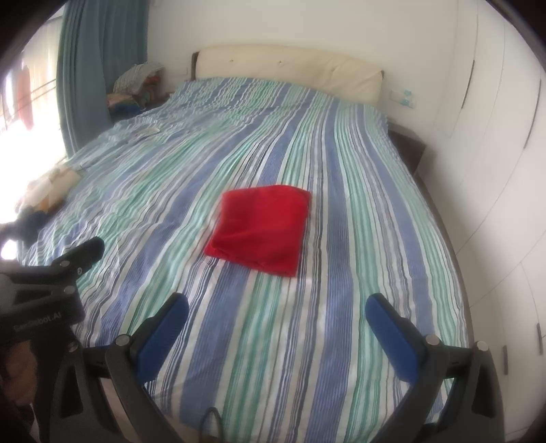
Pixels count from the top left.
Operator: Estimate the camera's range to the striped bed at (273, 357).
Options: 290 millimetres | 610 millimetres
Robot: 290 millimetres
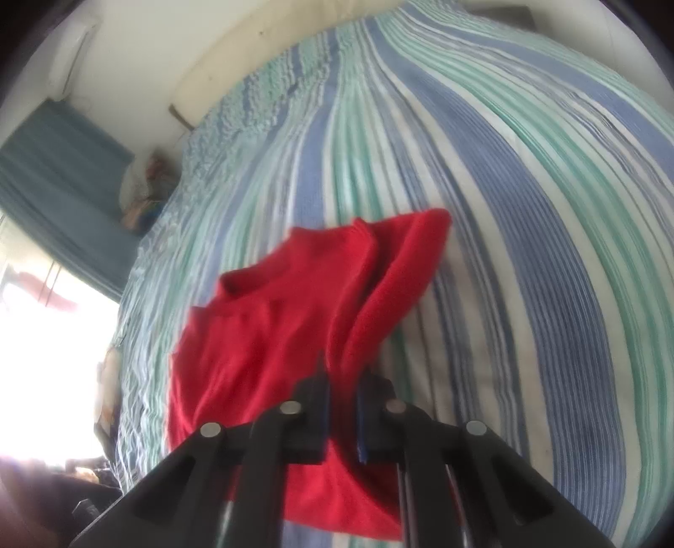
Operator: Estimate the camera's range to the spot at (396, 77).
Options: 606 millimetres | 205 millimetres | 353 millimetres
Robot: 353 millimetres
